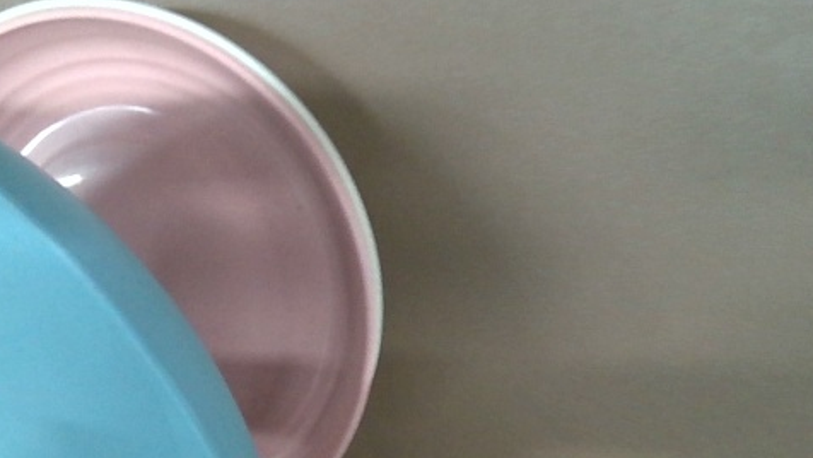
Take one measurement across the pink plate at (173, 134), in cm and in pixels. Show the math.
Real span ≈ 15.8 cm
Opposite edges: (26, 6), (366, 391)
Apparent span = √((366 - 26)² + (391 - 6)²) = 514 px
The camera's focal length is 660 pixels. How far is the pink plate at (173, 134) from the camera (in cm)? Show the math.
Depth = focal length · real span / apparent span = 660 · 15.8 / 514 = 20.3 cm
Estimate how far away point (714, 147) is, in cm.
19.4
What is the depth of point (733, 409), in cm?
21.8
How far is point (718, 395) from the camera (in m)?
0.218
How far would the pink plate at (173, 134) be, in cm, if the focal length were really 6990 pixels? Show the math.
Depth = focal length · real span / apparent span = 6990 · 15.8 / 514 = 214.9 cm
